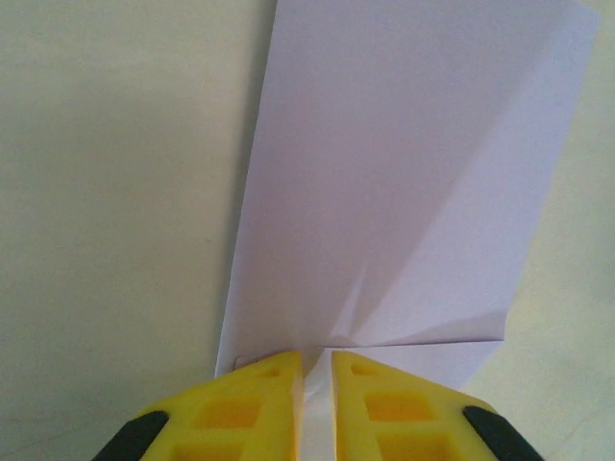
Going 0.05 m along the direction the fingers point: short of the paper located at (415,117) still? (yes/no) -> No.
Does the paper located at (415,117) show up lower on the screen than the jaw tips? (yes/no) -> No.
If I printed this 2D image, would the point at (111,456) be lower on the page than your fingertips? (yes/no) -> Yes.
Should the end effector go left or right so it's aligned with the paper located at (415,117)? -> Right, no doubt.
